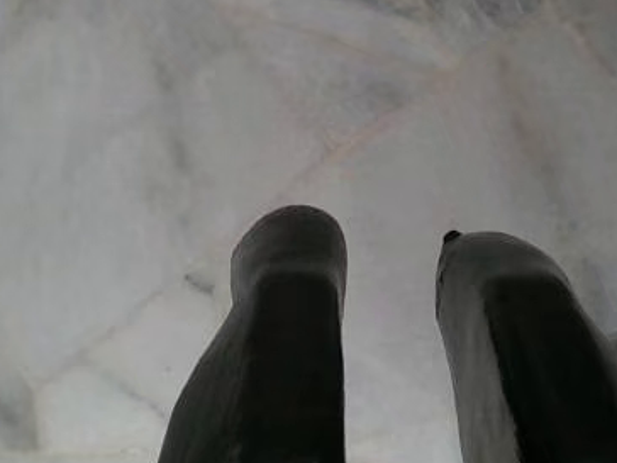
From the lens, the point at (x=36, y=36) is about 746 mm away.
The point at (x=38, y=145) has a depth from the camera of 741 mm.
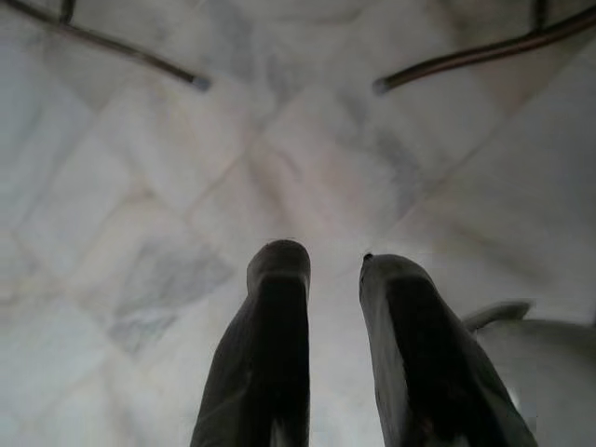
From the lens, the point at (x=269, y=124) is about 714 mm away.
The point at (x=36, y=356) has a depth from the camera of 778 mm.
